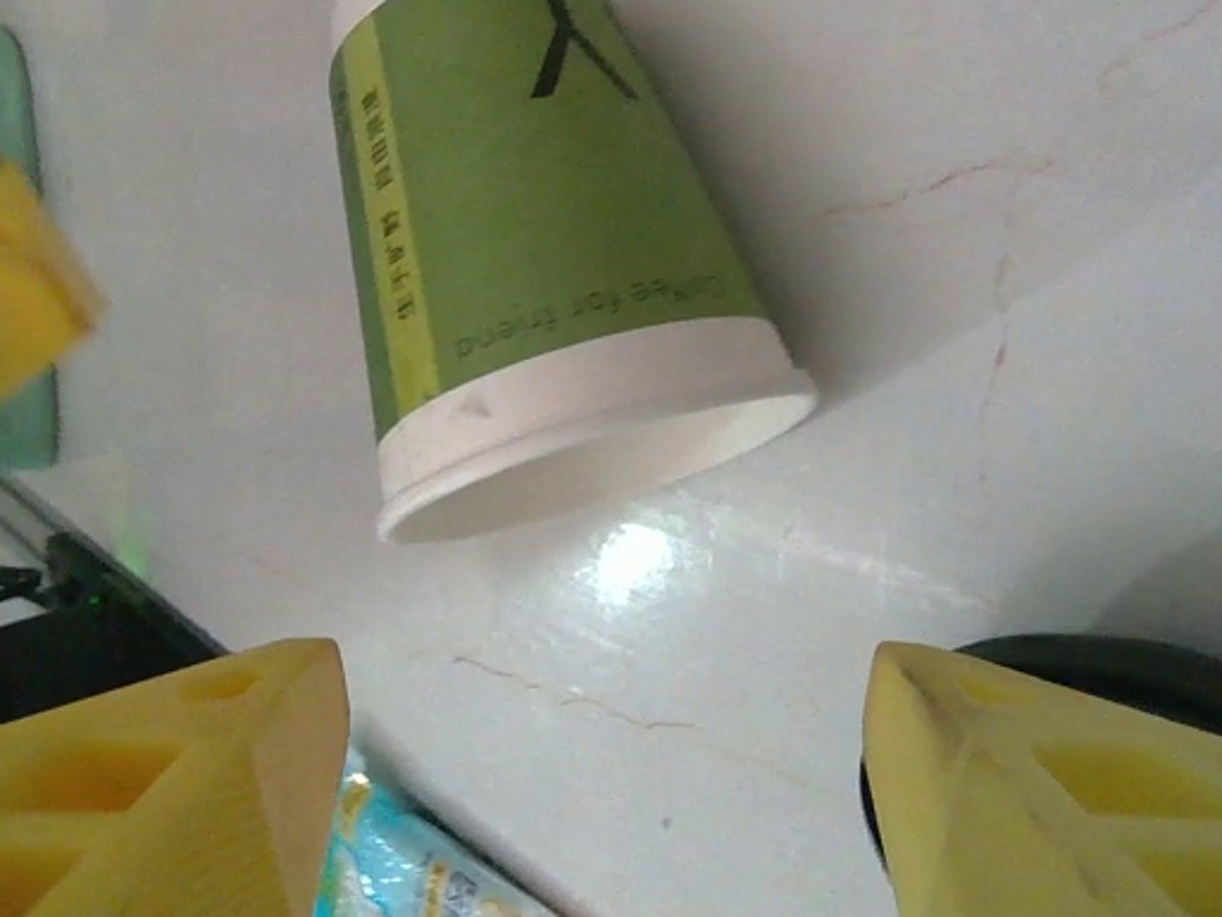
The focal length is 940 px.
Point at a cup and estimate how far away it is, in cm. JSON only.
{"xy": [527, 234], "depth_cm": 15.6}
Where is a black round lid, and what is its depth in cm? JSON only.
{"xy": [1170, 699], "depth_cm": 13.9}
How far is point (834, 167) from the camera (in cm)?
19.0
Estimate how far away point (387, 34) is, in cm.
17.8
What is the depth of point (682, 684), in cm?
23.5
